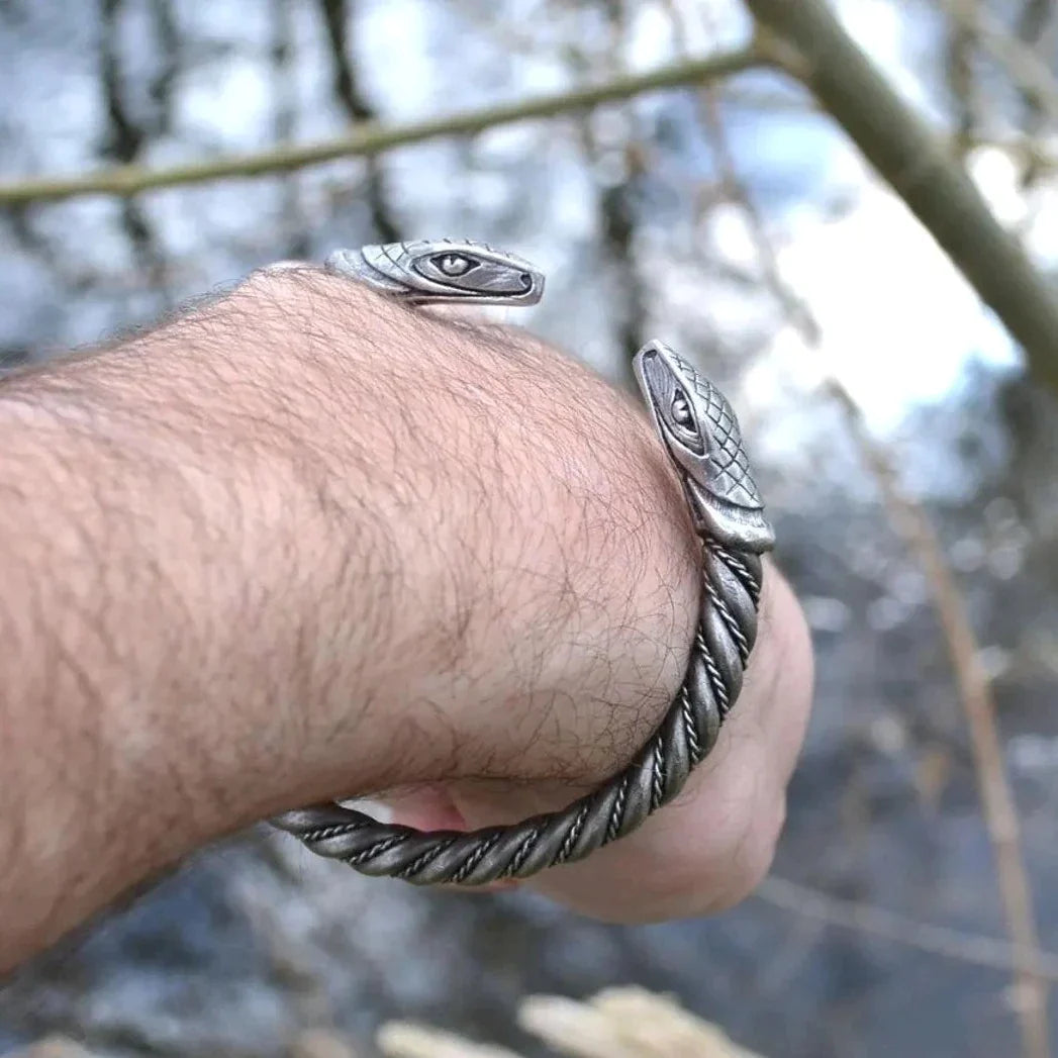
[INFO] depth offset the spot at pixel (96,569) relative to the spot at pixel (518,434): -44 mm.
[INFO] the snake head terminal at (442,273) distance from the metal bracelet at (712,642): 55 mm.
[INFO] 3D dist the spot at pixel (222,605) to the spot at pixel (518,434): 50 mm.
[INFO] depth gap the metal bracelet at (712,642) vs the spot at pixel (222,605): 38 mm.
